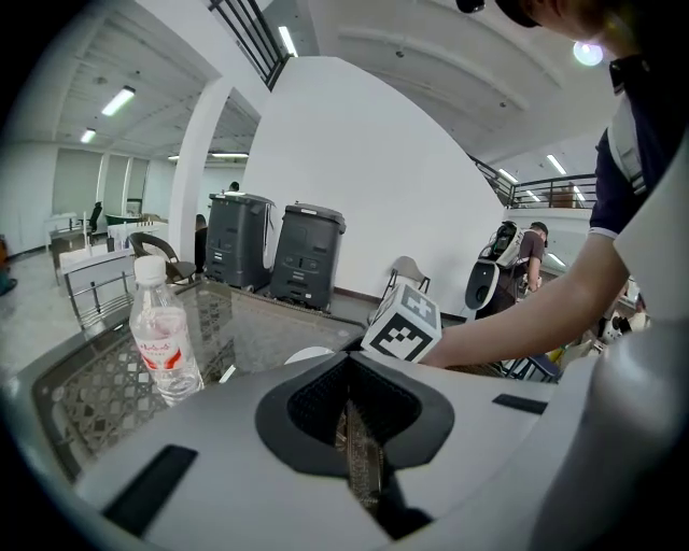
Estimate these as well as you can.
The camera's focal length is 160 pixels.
The distance from the camera to the spot at pixel <289, 131> is 1.68 metres.
In camera coordinates, the spot at pixel <297, 165> has a depth of 1.81 metres.
Relative to the camera, the spot at pixel <220, 146> sits at a depth of 2.94 metres.
